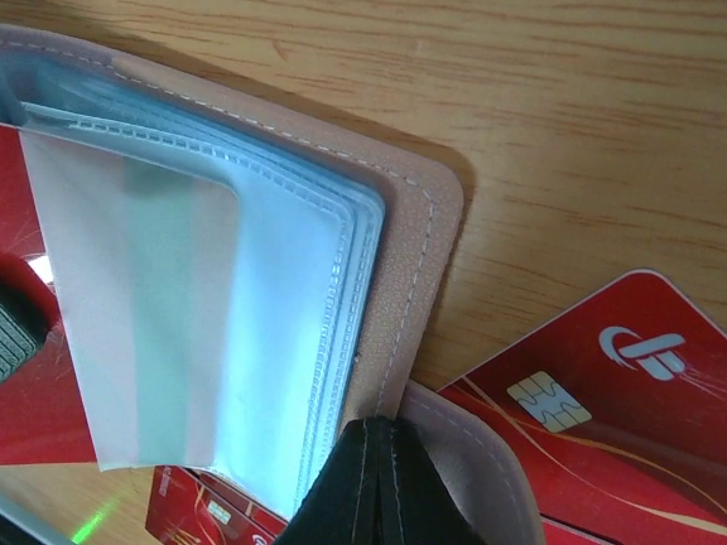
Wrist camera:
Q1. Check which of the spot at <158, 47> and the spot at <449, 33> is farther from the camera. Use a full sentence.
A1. Comparing how far the spot at <158, 47> and the spot at <449, 33> are from the camera, the farther is the spot at <158, 47>.

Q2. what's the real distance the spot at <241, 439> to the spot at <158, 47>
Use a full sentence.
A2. Measured in 3D, the distance from the spot at <241, 439> to the spot at <158, 47> is 8.2 centimeters.

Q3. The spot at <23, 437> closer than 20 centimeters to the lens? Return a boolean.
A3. true

